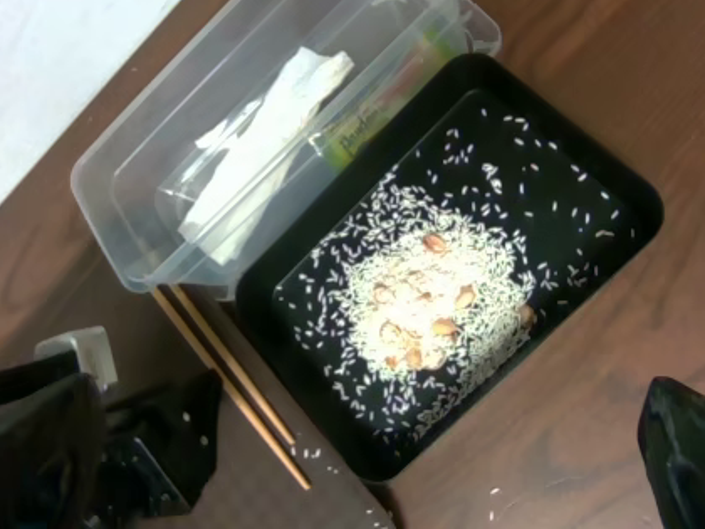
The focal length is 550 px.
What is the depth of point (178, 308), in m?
0.485
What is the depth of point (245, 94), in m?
0.488
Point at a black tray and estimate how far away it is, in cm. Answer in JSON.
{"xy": [579, 178], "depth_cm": 38.8}
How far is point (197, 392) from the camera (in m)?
0.381
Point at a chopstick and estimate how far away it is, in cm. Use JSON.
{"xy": [240, 403], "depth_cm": 44.5}
